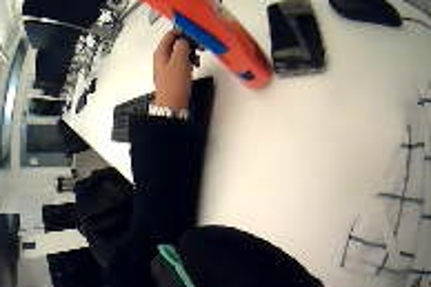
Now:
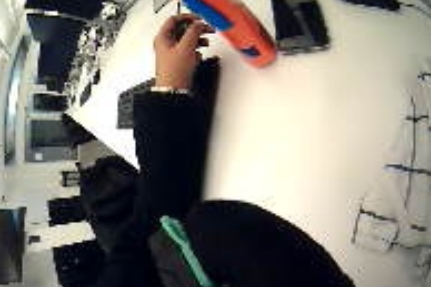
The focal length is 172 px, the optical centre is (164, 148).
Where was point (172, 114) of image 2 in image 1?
[166, 136]
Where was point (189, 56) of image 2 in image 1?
[185, 75]
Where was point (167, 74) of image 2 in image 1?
[164, 93]
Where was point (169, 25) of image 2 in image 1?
[165, 43]
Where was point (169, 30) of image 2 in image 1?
[165, 47]
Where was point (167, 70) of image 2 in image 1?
[164, 88]
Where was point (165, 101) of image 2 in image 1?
[161, 123]
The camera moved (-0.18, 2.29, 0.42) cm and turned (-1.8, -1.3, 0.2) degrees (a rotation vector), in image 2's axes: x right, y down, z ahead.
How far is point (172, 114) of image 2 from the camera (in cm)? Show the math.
Match in image 1: (166, 136)
Lens distortion: small
Corrected for the turn = (166, 136) rotated by (1.8, 1.3, -0.2) degrees = (170, 131)
Shift in y = 131 − 114 = 17 px
Pixels from centre = 131 − 148 = -17 px
Depth = (focal length × move down − pixels from centre × move ahead) ÷ shift = (172 × 2.29 − (-17) × 0.42) ÷ 17 = (393.88 − (-7.14)) ÷ 17 = 401.02 ÷ 17 = 23.6 cm
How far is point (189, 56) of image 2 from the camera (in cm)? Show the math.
Match in image 1: (185, 75)
Lens distortion: too large to triangulate
Estimated depth ≈ 24.2 cm
